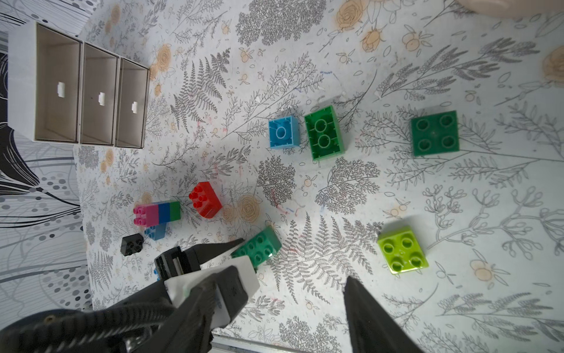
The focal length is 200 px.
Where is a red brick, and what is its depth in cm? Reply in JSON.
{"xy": [205, 198], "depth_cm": 30.1}
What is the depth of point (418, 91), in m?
0.188
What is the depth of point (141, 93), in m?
0.386
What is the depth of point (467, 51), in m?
0.170
